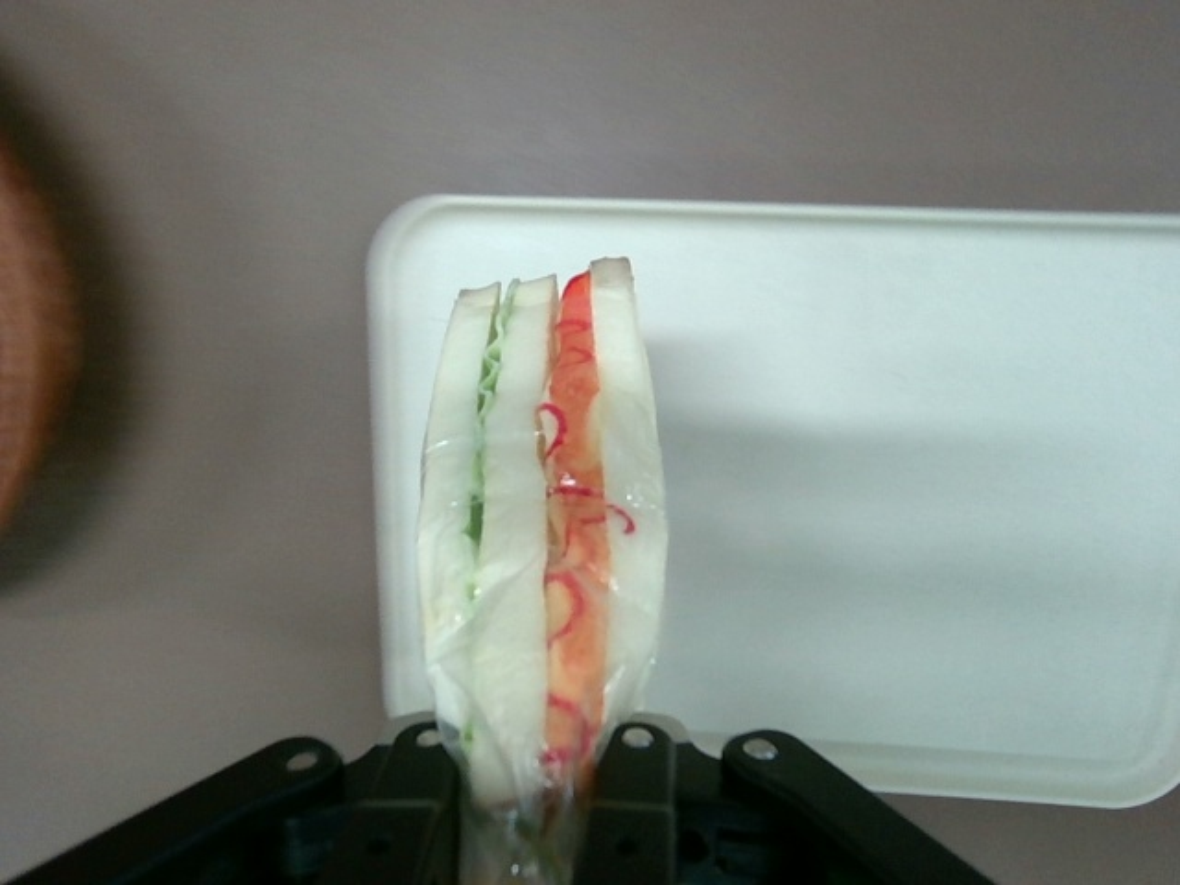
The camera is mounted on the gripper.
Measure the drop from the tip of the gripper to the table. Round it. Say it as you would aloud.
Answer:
Seven inches.
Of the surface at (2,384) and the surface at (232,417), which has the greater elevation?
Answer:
The surface at (2,384).
